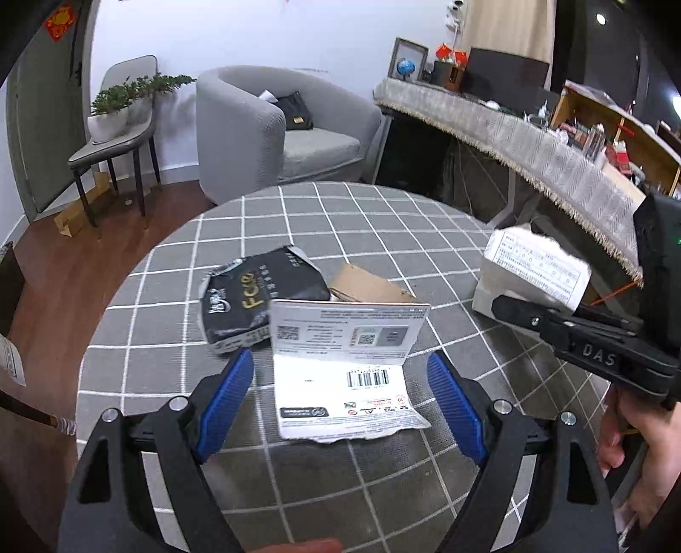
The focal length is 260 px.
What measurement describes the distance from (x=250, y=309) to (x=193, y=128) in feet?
4.94

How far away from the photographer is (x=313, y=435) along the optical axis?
0.354 feet

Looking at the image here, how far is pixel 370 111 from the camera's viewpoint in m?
0.98

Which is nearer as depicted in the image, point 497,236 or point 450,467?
point 450,467

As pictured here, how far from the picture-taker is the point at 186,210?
109.2cm

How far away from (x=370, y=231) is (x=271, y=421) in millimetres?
189

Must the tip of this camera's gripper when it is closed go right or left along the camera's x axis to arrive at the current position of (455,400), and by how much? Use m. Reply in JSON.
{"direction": "right", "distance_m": 0.044}

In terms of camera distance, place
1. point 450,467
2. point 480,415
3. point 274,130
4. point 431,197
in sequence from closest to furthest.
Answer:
point 480,415 → point 450,467 → point 274,130 → point 431,197

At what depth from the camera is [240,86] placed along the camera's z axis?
893mm

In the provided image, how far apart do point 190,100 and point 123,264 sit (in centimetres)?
92.5

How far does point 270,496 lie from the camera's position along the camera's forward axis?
87 millimetres

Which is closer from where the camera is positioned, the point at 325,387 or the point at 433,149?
the point at 325,387

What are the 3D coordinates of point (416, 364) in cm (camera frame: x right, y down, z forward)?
(4.9, 5.2, 15.4)

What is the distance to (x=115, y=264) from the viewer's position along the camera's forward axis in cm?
77.8

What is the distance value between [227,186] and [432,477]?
975 mm

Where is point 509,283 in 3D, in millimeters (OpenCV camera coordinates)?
(115, 1, 150)

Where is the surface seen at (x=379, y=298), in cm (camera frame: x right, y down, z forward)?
(2.1, 0.9, 13.5)

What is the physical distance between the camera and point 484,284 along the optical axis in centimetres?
17.1

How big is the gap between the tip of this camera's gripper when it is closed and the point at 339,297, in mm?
28

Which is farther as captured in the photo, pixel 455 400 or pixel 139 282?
pixel 139 282

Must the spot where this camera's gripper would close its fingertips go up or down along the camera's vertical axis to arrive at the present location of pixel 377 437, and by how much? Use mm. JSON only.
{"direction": "down", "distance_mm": 42}

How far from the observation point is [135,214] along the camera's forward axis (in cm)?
101.8

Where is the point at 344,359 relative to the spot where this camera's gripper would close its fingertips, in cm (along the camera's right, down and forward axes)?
(0.3, 0.8, 0.8)

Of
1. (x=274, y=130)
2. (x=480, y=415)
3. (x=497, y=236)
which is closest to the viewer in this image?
(x=480, y=415)

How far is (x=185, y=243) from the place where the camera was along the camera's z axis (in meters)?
0.19

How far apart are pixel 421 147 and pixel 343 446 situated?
1.63m

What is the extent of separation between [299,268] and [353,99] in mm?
1189
